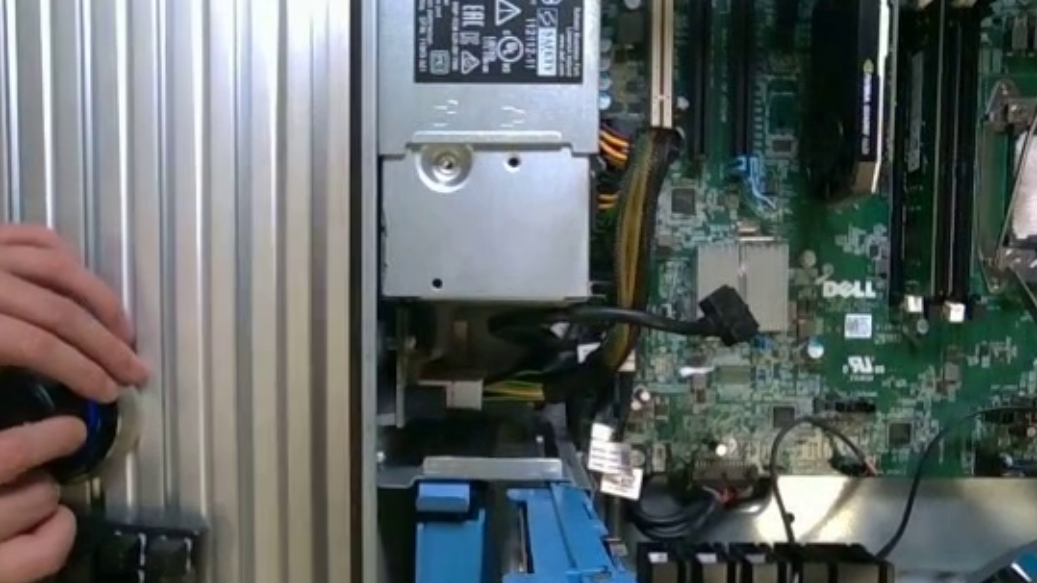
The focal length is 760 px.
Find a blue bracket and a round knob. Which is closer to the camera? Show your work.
Blue bracket: pixel (451, 537), depth ~ 24.5 cm
Round knob: pixel (6, 399), depth ~ 34.9 cm
Comparison: 24.5 < 34.9
Answer: blue bracket
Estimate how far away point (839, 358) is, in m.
0.376
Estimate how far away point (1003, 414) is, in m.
0.373
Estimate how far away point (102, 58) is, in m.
0.396
